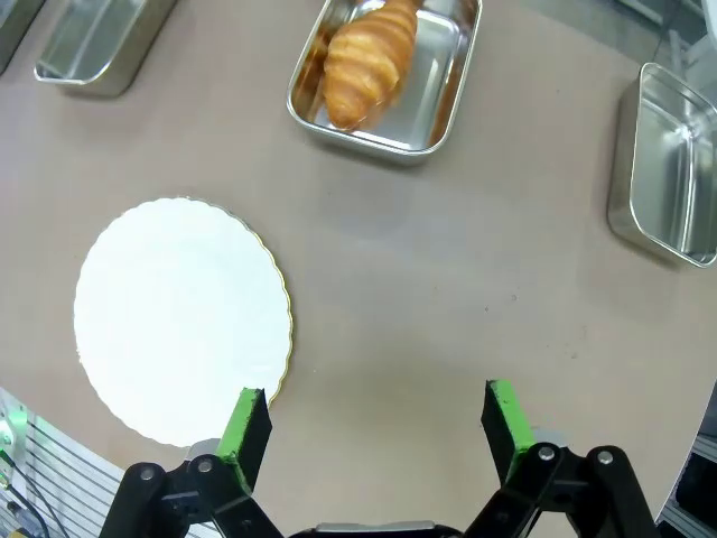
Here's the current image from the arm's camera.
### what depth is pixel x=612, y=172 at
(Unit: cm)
29.4 centimetres

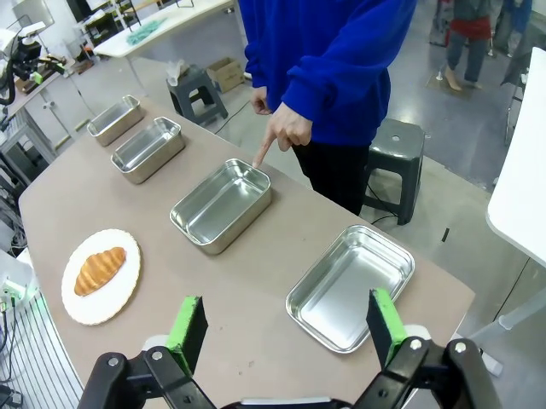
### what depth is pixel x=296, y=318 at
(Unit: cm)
45.1 centimetres

